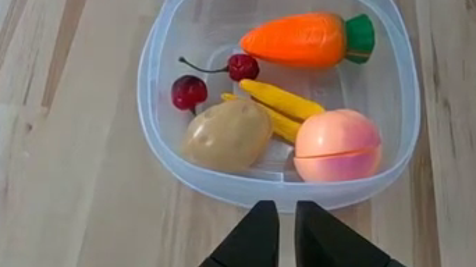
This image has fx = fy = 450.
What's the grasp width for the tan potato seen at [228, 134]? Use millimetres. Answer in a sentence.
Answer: For the tan potato seen at [228, 134], the width is 47 millimetres.
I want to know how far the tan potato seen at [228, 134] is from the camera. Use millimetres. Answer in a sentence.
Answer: The z-distance from the camera to the tan potato seen at [228, 134] is 273 millimetres.
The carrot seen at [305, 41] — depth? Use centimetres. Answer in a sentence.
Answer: The estimated depth of the carrot seen at [305, 41] from the camera is 30.5 centimetres.
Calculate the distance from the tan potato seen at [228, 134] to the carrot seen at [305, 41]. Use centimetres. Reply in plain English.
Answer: Straight-line distance, the tan potato seen at [228, 134] to the carrot seen at [305, 41]: 8.7 centimetres.
